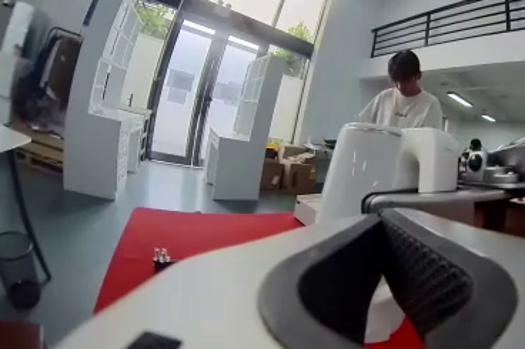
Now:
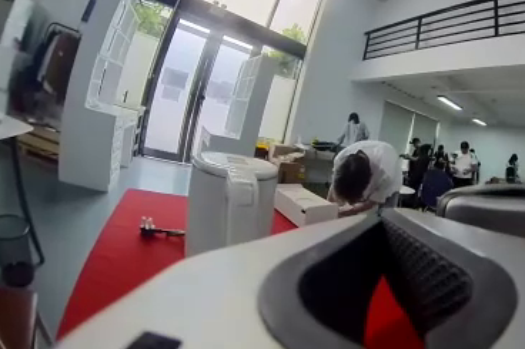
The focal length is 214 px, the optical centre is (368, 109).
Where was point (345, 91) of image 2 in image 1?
[354, 90]
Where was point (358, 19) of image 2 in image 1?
[365, 16]
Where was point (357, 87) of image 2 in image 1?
[365, 85]
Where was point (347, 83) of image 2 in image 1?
[355, 81]
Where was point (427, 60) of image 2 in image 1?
[436, 57]
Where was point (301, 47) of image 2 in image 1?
[308, 46]
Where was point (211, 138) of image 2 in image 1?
[220, 141]
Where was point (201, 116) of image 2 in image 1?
[209, 118]
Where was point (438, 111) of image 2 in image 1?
[448, 108]
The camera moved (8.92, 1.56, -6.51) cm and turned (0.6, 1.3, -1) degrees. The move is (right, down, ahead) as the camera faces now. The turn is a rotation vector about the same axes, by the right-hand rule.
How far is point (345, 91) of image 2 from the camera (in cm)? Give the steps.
Same point in image 1: (354, 90)
Lens distortion: small
Without the rotation = (354, 90) rotated by (-0.6, -1.3, 1) degrees = (349, 92)
Parallax in x = 349 - 345 = 4 px, too small to triangulate
Depth by eye: about 473.6 cm
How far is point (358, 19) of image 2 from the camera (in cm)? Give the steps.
Same point in image 1: (365, 16)
Lens distortion: small
Without the rotation = (365, 16) rotated by (-0.6, -1.3, 1) degrees = (362, 19)
Parallax in x = 362 - 358 = 4 px, too small to triangulate
Depth by eye: about 493.5 cm
